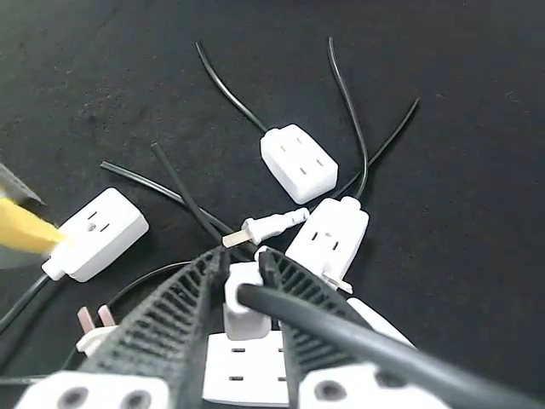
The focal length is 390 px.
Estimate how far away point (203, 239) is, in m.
0.227
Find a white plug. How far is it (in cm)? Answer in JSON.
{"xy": [301, 166], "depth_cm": 22.8}
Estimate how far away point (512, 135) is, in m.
0.259
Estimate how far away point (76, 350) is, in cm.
19.6
